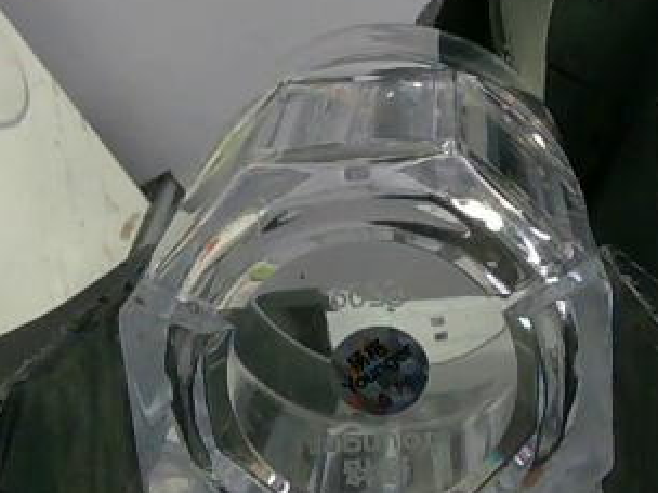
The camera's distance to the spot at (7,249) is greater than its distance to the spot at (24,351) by 43.6 centimeters.
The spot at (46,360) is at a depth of 9.8 centimeters.
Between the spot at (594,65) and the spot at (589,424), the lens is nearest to the spot at (589,424).
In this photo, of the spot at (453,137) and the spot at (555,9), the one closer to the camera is the spot at (453,137).
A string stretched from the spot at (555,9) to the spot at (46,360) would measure 17.6 centimeters.
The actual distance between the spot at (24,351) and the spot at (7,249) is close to 46.4 centimeters.
